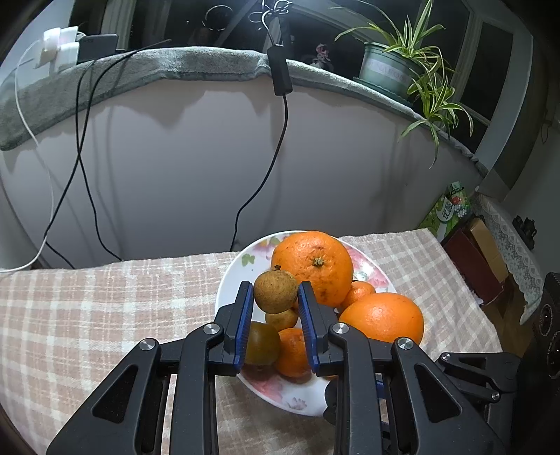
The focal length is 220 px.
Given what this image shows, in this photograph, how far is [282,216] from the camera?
430 millimetres

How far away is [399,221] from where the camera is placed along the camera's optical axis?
0.626 m

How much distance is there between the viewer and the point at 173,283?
185 millimetres

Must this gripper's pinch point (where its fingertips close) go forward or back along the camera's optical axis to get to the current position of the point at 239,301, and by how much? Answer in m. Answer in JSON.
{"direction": "back", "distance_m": 0.031}

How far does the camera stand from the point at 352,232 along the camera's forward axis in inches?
22.44

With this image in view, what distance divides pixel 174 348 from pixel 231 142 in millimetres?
272

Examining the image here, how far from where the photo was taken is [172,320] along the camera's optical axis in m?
0.159

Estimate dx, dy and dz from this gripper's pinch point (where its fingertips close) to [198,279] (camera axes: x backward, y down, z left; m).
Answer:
(-0.064, 0.010, 0.074)

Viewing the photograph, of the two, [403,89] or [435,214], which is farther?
[435,214]

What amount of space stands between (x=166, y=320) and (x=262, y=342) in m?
0.094

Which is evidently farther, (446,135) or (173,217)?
(446,135)

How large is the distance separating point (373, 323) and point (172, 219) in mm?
335

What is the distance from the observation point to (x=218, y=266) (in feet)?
0.694

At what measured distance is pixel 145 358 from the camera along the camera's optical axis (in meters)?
0.056

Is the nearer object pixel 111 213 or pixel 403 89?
pixel 111 213

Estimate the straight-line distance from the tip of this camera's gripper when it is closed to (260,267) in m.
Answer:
0.065

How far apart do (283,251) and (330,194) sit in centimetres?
29.3

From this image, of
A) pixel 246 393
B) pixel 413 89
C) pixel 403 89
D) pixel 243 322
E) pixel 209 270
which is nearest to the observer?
pixel 243 322

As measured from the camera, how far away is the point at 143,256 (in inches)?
14.64

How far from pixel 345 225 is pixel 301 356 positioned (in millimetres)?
448

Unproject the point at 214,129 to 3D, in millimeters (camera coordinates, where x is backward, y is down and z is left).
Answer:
(-256, -137, 82)

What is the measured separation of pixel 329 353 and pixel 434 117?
1.148ft

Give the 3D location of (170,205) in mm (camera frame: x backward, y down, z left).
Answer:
(-318, -44, 171)

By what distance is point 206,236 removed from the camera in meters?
0.397

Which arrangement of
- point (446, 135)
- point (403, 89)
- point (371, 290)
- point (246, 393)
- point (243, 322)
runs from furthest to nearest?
1. point (446, 135)
2. point (403, 89)
3. point (371, 290)
4. point (246, 393)
5. point (243, 322)

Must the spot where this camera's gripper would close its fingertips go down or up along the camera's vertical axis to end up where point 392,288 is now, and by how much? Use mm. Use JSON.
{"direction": "down", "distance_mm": 23}

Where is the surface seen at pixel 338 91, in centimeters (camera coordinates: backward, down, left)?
(-25.6, -20.6, -9.1)
